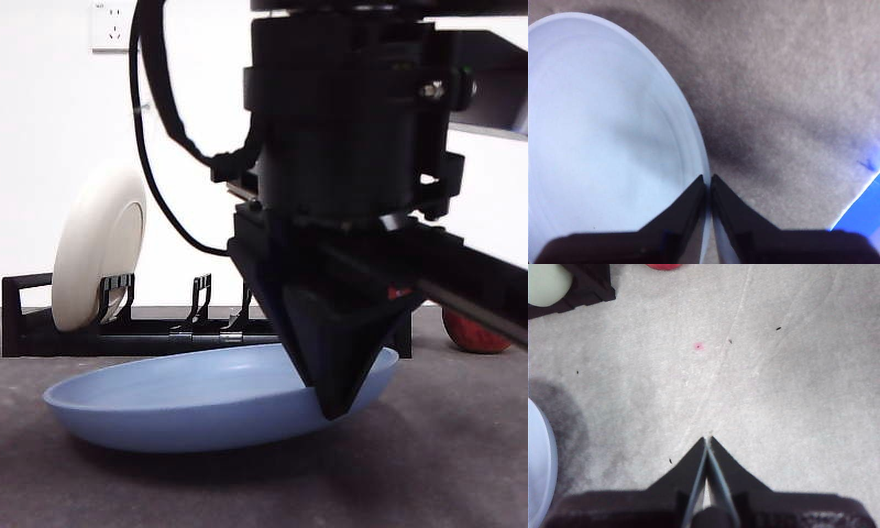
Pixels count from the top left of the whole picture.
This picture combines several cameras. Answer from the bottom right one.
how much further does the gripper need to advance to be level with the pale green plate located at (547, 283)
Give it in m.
Around 0.152 m forward.

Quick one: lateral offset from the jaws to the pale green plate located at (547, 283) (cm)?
That's 15.8 cm left.

